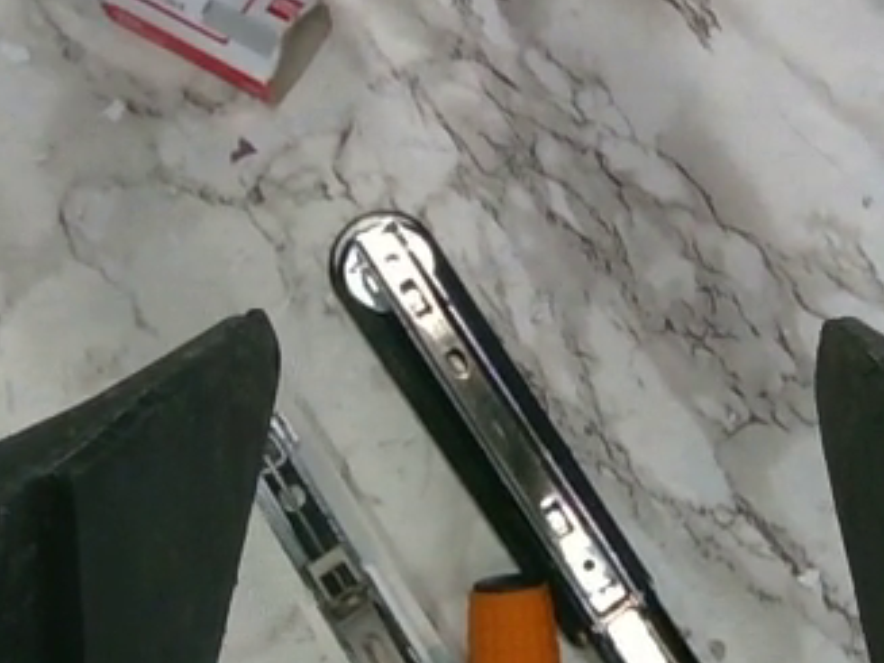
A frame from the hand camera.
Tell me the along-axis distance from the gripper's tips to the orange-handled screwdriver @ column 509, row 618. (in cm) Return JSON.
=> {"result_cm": 2.4}
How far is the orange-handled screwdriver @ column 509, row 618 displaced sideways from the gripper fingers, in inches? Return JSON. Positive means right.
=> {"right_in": -0.6}
